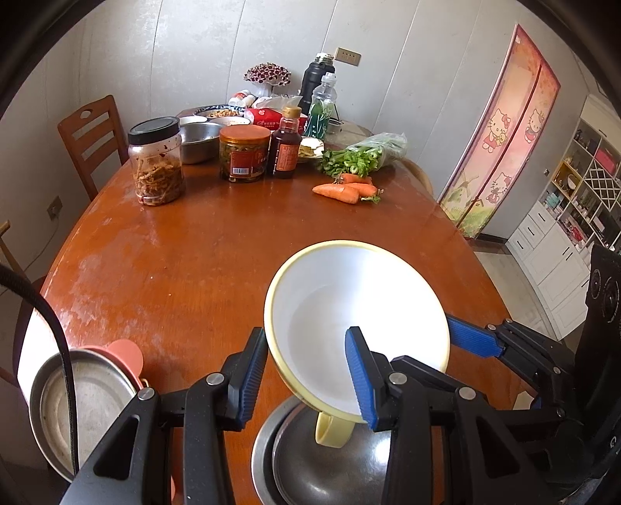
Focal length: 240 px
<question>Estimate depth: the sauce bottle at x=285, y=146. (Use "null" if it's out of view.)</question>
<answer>Approximately 16.1 inches.</answer>
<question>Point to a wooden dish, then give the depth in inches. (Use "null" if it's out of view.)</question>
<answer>null</answer>
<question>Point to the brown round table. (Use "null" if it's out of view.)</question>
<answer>x=202, y=249</answer>
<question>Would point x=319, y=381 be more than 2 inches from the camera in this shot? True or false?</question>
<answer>True</answer>
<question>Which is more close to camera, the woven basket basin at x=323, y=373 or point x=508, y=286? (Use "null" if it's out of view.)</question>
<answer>null</answer>
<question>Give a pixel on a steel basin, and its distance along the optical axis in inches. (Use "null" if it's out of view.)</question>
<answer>x=198, y=142, 15.5 inches</answer>
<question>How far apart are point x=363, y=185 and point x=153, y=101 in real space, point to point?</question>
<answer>Straight line: 43.7 inches.</answer>
